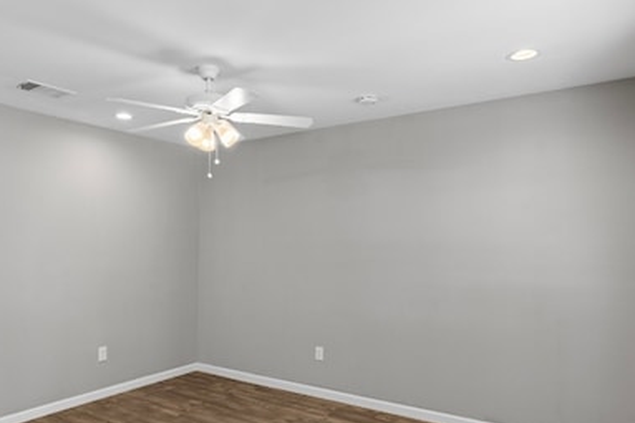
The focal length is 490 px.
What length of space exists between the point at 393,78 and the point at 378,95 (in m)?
0.36

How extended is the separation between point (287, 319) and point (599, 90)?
313 cm

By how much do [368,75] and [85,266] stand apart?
116 inches

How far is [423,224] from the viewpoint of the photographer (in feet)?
13.7

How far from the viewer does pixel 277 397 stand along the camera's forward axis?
4.52m

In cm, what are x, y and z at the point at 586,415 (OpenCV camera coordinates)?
(183, 141, 340)

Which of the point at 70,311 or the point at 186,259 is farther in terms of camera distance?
the point at 186,259

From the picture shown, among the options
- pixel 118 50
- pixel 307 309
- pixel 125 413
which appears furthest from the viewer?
pixel 307 309

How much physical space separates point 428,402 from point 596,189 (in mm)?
2012

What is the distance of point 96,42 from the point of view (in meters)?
2.68

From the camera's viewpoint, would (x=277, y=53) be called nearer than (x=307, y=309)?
Yes

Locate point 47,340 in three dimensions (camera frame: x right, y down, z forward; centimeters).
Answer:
(-228, 109, 391)

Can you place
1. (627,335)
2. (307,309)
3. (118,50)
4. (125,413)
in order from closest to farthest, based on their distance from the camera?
(118,50) → (627,335) → (125,413) → (307,309)

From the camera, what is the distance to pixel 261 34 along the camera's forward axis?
2.66m

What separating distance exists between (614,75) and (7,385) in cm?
486

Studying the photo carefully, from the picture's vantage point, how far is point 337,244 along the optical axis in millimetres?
4575

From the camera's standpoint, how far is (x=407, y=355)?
13.5 feet

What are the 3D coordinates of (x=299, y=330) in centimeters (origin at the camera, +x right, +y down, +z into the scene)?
(-19, 117, 471)

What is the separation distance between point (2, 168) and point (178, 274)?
2055 mm

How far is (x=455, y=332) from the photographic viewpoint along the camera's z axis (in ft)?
12.9

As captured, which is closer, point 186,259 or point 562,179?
point 562,179

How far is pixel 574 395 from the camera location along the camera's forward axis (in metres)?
3.45

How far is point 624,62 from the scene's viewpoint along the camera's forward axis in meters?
3.16
